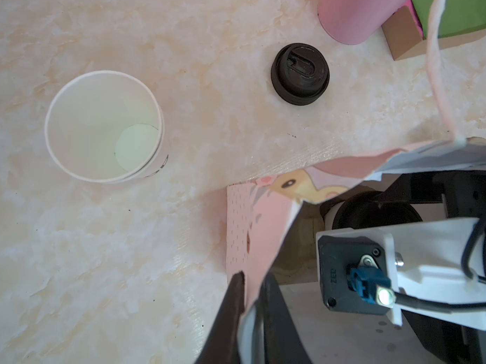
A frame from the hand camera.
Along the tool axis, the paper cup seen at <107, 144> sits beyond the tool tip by 18.1 centimetres.
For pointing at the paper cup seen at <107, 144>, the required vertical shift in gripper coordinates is down.
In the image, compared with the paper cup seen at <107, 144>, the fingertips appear lower.
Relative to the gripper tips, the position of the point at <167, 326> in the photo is lower.
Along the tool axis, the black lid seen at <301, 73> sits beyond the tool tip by 29.1 centimetres.
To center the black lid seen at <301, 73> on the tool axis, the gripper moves 7.0 centimetres to the right and 2.7 centimetres up.
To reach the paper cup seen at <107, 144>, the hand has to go left.
